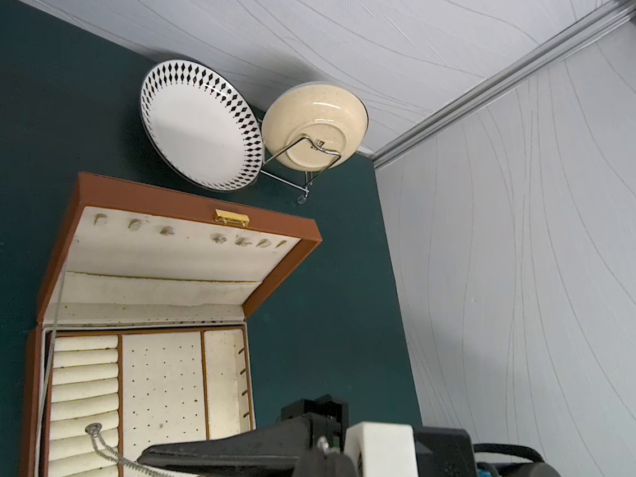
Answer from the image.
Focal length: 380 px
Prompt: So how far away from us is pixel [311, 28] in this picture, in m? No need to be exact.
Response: 0.63 meters

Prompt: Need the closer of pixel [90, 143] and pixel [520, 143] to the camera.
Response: pixel [90, 143]

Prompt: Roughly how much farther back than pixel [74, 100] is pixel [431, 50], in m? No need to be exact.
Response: 0.19 meters

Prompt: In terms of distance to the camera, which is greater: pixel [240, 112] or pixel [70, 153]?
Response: pixel [240, 112]

